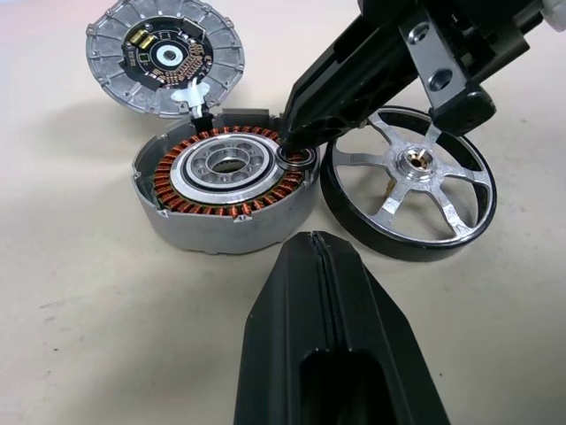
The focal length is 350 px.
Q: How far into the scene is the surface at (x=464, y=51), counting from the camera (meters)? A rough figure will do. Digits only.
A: 0.11
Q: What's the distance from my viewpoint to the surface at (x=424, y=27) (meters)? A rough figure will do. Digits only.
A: 0.10
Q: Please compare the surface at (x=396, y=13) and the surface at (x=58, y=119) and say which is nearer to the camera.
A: surface at (x=396, y=13)
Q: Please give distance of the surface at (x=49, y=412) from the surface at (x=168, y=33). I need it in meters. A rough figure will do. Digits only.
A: 0.20
